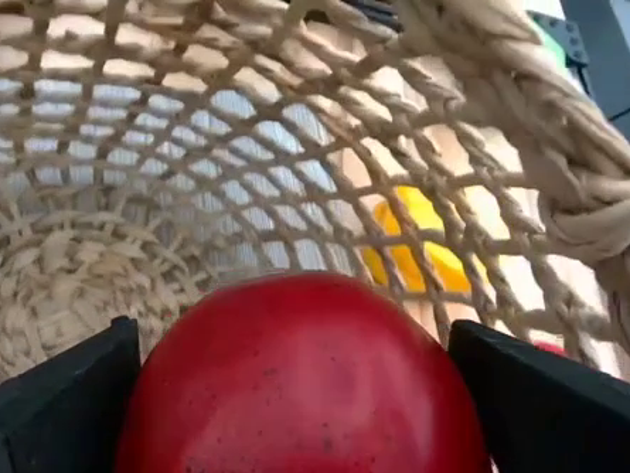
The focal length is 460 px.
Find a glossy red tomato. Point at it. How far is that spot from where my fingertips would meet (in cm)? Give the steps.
Where the fingertips would meet: pixel (303, 335), depth ≈ 10.9 cm
Glossy red tomato: pixel (300, 412), depth ≈ 7.5 cm
Ahead = object depth − fingertip depth = 7.5 − 10.9 = -3.4 cm
Right of the fingertips ≈ -0.4 cm
Down from the fingertips ≈ 0.7 cm
Straight-line distance = √(ahead² + right² + down²) = √((-3.4)² + (-0.4)² + 0.7²) = 3.5 cm
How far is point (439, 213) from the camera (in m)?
0.182
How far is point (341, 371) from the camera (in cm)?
7.8
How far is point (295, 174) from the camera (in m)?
0.244
